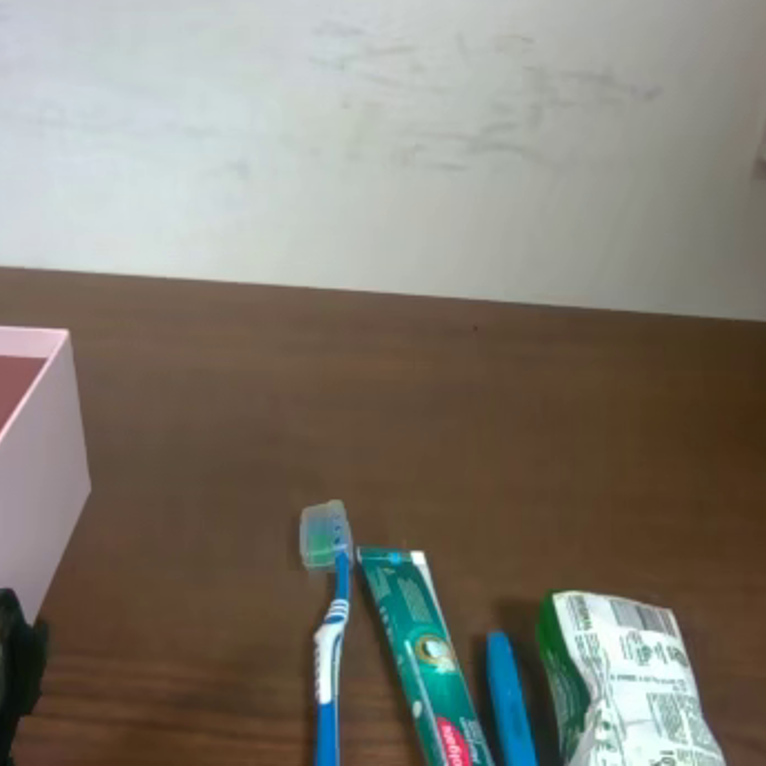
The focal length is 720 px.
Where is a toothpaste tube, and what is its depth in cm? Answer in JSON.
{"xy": [396, 569], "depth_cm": 32.7}
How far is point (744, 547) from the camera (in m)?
0.378
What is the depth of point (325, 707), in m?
0.266
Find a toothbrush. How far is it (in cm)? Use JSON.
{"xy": [327, 551], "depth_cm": 33.0}
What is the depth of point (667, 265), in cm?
63.1
